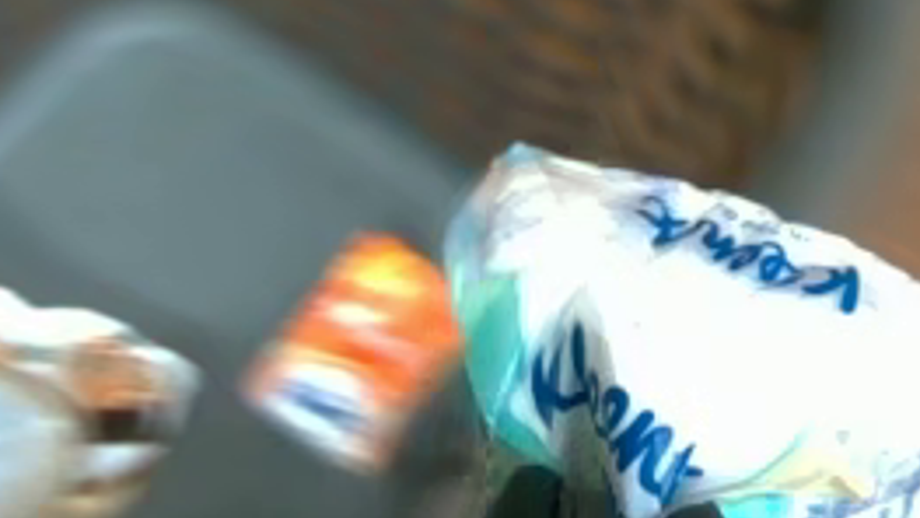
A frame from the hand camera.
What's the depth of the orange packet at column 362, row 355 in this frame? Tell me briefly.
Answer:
Maybe 409 mm.
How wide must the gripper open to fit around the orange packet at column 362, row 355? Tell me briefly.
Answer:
Somewhere near 77 mm.
